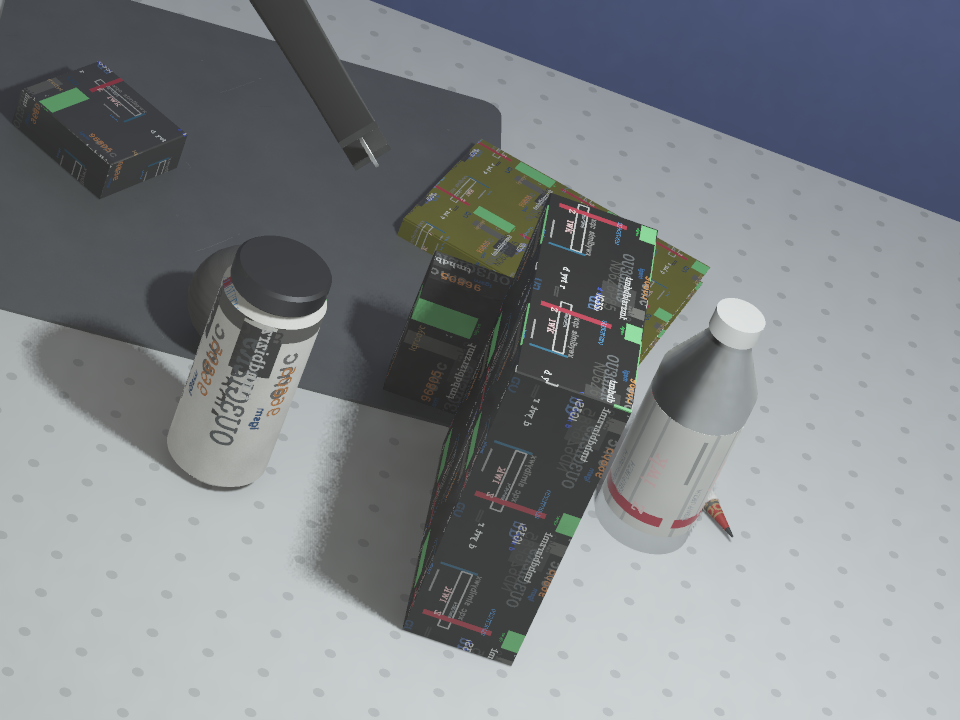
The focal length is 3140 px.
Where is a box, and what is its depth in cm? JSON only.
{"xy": [533, 429], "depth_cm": 167.2}
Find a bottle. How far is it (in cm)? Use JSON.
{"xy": [683, 433], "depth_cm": 183.0}
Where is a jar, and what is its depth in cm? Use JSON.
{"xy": [249, 361], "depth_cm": 174.5}
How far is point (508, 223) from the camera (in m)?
2.067
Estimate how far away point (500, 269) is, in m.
2.026
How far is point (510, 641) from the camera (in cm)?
176.6
